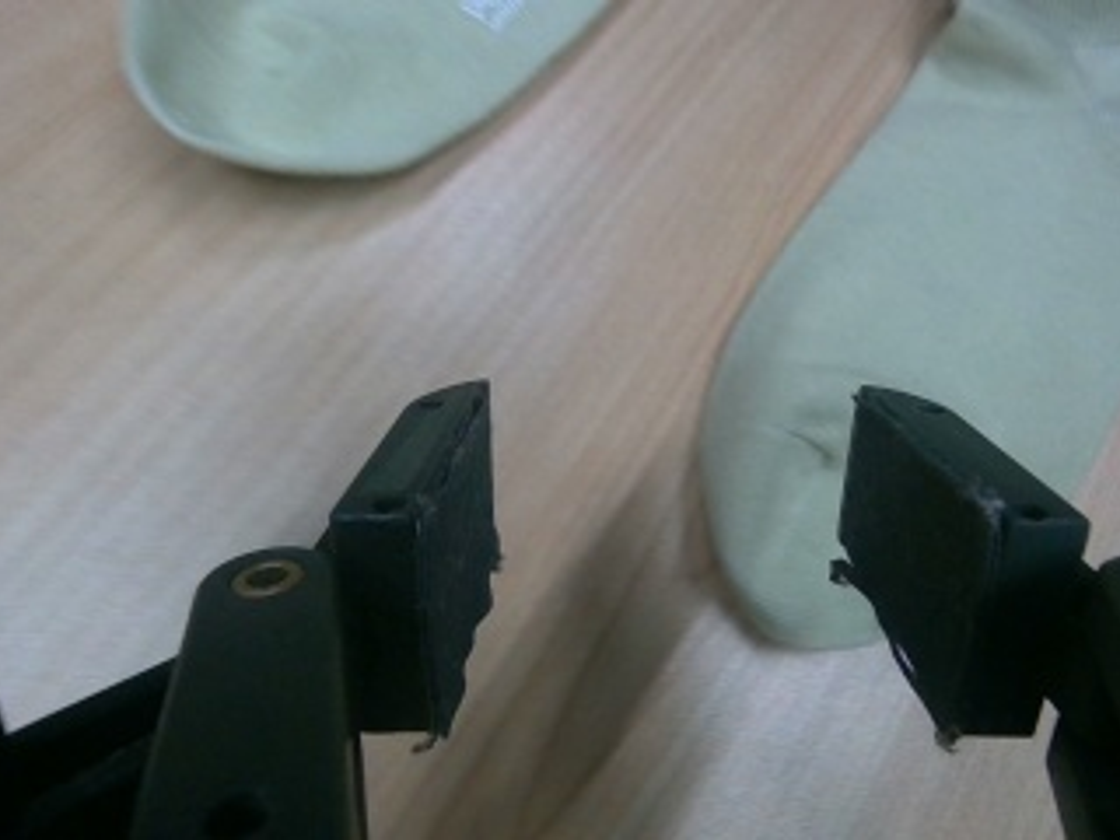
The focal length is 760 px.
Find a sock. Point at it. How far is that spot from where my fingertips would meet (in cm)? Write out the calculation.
Where the fingertips would meet: pixel (667, 471), depth: about 11.4 cm
Sock: pixel (1083, 148), depth: about 17.8 cm
Ahead = object depth - fingertip depth = 17.8 - 11.4 = 6.4 cm
Right of the fingertips: about 10.4 cm
Down from the fingertips: about -7.2 cm
Distance = sqrt(ahead^2 + right^2 + down^2) = sqrt(6.4^2 + 10.4^2 + (-7.2)^2) = 14.2 cm
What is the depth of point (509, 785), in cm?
12.4
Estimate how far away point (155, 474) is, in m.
0.133
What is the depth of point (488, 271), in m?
0.153
